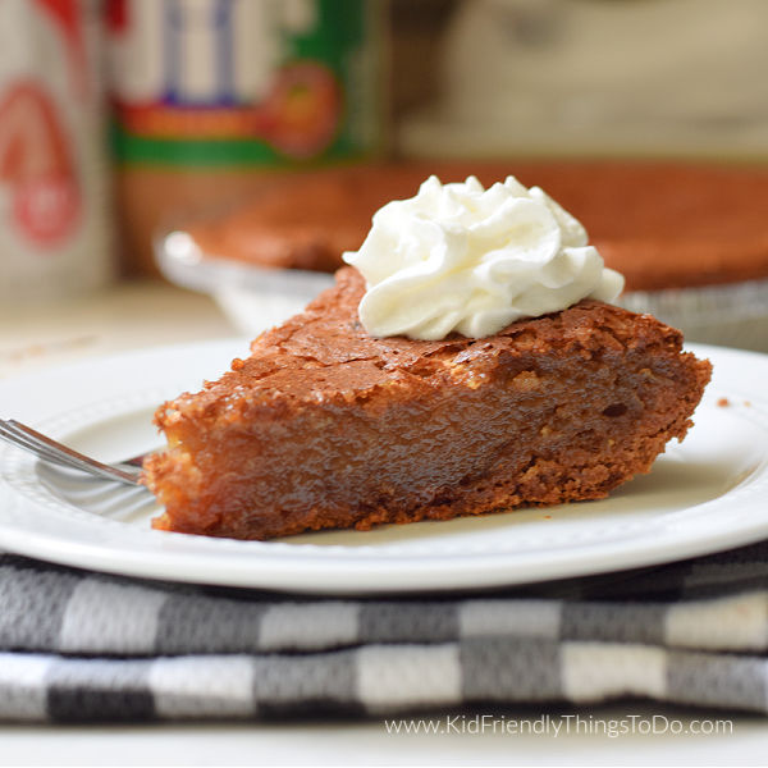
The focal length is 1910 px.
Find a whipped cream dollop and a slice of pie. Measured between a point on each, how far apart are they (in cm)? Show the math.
Whipped cream dollop: at (475, 260), depth ≈ 38.4 cm
Slice of pie: at (421, 421), depth ≈ 36.2 cm
Offset in the image plane ≈ 3.4 cm
Depth offset = 38.4 − 36.2 = 2.2 cm
Total distance = √(offset in the image plane² + depth offset²) = √(3.4² + 2.2²) = 4.0 cm
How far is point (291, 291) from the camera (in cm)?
49.7
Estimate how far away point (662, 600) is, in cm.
31.7
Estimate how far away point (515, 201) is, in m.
0.388
